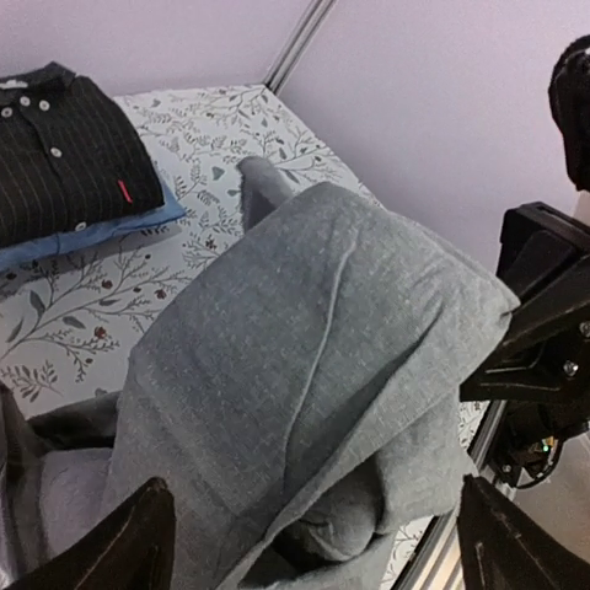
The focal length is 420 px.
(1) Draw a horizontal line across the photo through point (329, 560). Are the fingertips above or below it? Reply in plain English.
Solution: In the photo, the fingertips are above point (329, 560).
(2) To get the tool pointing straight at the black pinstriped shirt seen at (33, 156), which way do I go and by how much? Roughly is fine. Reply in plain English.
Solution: You point straight at the black pinstriped shirt after moving 25 centimetres to the left and 6 centimetres up.
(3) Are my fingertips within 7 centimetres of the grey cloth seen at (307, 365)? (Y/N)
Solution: Y
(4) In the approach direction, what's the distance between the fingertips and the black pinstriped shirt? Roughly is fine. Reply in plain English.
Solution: Only counting the approach direction, the black pinstriped shirt is forward of the fingertip plane by 25 centimetres.
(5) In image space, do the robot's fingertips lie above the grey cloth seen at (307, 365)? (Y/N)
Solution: N.
